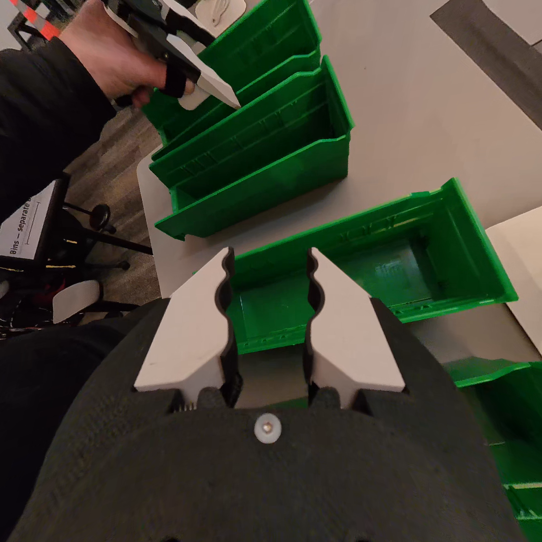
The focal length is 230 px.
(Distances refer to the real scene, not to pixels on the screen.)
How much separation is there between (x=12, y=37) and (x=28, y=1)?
31.27 inches

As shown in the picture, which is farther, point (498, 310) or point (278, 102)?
point (278, 102)

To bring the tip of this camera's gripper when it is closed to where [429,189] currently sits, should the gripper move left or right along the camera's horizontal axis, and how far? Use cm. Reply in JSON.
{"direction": "right", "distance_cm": 19.8}

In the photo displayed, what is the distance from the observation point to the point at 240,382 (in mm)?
338

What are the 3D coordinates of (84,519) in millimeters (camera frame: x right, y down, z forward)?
(-31, 41, 38)

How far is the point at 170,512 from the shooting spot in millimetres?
39

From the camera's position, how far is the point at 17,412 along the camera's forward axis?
23.6 cm

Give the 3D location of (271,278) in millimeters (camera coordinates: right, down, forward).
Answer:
(1, 11, 339)

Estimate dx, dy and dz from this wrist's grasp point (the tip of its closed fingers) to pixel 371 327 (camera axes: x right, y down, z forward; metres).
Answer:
(0.035, 0.035, -0.073)

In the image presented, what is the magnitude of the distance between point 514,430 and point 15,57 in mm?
589

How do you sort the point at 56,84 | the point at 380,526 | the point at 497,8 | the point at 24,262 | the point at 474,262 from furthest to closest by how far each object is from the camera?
the point at 24,262, the point at 497,8, the point at 56,84, the point at 474,262, the point at 380,526

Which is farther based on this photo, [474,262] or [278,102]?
[278,102]

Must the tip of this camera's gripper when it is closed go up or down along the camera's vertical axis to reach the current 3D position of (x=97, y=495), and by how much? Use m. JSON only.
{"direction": "down", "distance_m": 0.055}

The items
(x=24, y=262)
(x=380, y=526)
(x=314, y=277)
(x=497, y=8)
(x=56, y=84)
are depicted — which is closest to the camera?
(x=380, y=526)

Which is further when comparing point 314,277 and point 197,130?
point 197,130

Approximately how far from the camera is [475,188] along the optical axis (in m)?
0.27

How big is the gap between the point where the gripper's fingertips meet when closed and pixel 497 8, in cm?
44.9

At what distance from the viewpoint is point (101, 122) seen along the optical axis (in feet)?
0.90

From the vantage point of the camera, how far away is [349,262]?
30.5 centimetres

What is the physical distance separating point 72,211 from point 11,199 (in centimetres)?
251.1

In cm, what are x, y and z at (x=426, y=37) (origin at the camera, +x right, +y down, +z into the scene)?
(21.7, -32.5, 31.7)

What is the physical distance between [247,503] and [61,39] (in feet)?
1.25

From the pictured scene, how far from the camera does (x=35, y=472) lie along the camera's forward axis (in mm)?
220

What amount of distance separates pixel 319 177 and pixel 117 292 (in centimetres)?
194.4

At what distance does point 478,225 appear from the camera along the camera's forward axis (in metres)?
0.18

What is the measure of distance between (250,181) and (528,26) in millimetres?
380

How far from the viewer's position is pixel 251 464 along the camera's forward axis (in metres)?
0.04
